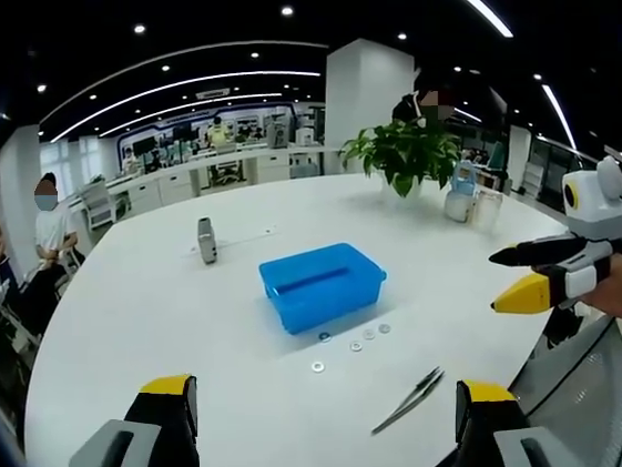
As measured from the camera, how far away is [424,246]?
0.512 m

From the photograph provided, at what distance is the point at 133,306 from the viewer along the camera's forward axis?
34.3cm

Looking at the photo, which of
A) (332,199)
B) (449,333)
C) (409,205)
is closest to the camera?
(449,333)

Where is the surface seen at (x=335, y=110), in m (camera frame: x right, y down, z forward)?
(0.321, -1.829, 3.088)

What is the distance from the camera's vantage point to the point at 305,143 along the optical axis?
131.29 inches

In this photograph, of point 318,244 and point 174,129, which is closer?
point 318,244

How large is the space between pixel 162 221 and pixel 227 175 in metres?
4.161

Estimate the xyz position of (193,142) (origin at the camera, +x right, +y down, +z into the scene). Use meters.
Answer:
(-2.709, -2.175, 4.625)

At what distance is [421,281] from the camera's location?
39.3cm

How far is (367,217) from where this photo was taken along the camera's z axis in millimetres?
670

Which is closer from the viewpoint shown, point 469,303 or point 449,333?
point 449,333

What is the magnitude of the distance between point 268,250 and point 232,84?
552.1 centimetres

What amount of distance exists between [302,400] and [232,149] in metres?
4.534

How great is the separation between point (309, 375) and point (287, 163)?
2599 millimetres

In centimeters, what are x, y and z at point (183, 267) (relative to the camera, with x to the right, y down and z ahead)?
(-28.6, 6.7, 46.1)

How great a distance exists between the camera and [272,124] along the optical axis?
296.3cm

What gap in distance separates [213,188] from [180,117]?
2.329 m

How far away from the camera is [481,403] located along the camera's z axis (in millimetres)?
54

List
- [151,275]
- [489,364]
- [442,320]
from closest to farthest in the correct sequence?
1. [489,364]
2. [442,320]
3. [151,275]

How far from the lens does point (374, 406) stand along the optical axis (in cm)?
19.4

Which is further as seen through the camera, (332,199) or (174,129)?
(174,129)

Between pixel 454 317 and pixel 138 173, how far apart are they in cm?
563.7

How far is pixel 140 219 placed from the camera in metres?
0.806
